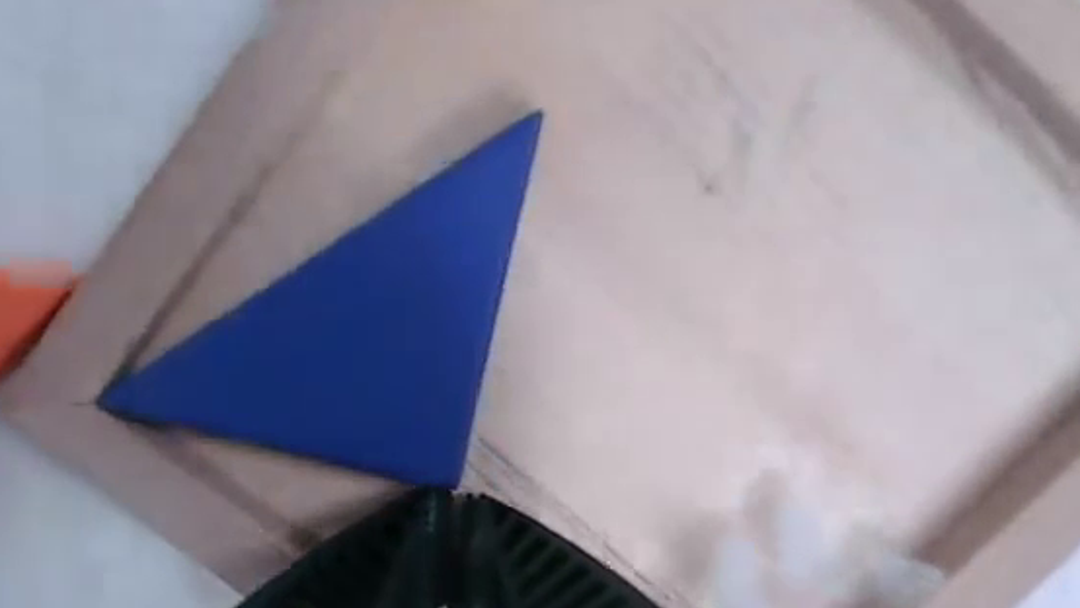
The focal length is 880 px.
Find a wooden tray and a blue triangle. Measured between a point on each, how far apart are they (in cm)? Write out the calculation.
Wooden tray: pixel (792, 377), depth: about 12.1 cm
Blue triangle: pixel (349, 363), depth: about 11.7 cm
Gap in the image plane: about 6.0 cm
Depth gap = 12.1 - 11.7 = 0.4 cm
Straight-line distance = sqrt(gap in the image plane^2 + depth gap^2) = sqrt(6.0^2 + 0.4^2) = 6.0 cm
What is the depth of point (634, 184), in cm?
11.4
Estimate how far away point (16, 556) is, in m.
0.126
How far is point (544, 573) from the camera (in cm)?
10.6
